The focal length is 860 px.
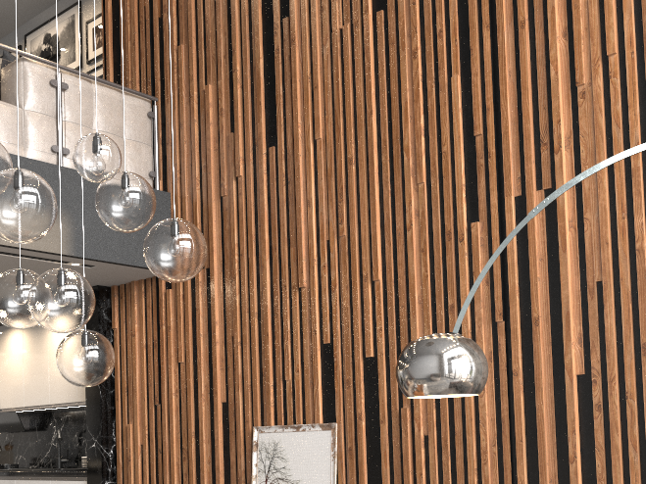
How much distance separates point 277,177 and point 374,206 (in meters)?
0.90

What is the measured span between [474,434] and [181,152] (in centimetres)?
320

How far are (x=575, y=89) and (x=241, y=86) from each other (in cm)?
251

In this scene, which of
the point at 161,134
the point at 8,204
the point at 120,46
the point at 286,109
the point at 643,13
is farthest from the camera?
the point at 120,46

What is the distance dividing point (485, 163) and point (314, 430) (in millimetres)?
1911

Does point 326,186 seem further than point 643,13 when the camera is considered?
Yes

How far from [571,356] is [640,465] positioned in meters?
0.63

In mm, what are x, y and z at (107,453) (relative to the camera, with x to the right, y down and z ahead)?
(-1717, 1662, 6612)

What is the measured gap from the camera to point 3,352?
319 inches

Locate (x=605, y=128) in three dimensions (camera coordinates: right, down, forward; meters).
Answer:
(1.40, -0.54, 4.47)

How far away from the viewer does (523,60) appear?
15.8 feet

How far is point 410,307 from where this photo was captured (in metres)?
5.02

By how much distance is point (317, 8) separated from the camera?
232 inches

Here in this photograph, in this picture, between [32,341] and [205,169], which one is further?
[32,341]

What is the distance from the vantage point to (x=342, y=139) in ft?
18.3

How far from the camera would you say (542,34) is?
4776 millimetres

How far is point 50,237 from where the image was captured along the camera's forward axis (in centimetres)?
572

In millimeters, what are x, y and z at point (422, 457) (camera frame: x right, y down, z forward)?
(576, 1222, 4802)

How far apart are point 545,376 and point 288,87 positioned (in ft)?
8.75

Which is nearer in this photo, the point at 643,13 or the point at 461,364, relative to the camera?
the point at 461,364

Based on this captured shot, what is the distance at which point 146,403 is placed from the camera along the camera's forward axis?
650cm

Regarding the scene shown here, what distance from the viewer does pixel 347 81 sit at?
5.60m

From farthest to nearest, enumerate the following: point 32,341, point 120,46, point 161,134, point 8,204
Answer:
point 32,341 > point 120,46 > point 161,134 > point 8,204
